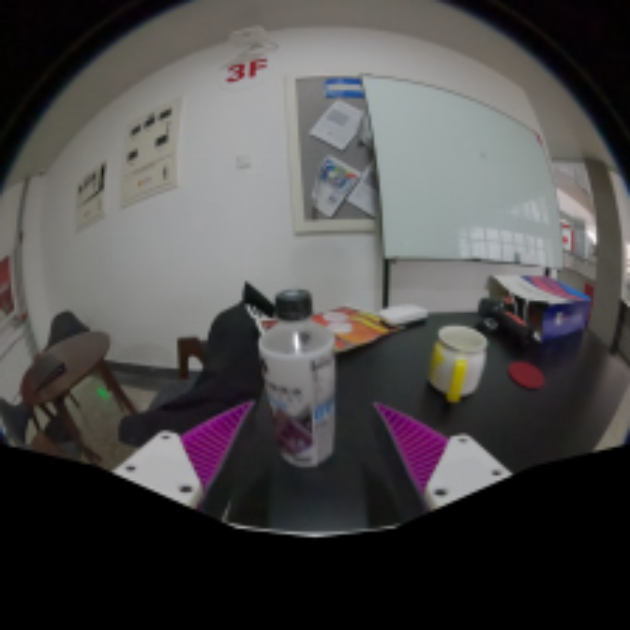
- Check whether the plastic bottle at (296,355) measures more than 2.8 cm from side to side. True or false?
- true
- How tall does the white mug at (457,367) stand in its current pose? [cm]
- roughly 8.5 cm
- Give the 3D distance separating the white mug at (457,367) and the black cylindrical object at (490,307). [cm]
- roughly 38.9 cm
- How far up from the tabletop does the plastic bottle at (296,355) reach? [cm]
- roughly 18.8 cm
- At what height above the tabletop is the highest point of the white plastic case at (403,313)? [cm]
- roughly 3.3 cm
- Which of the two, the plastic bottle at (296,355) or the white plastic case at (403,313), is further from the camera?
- the white plastic case
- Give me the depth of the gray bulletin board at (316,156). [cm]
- roughly 110.0 cm
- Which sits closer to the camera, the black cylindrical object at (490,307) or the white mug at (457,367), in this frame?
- the white mug
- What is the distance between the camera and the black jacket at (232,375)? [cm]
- roughly 56.9 cm
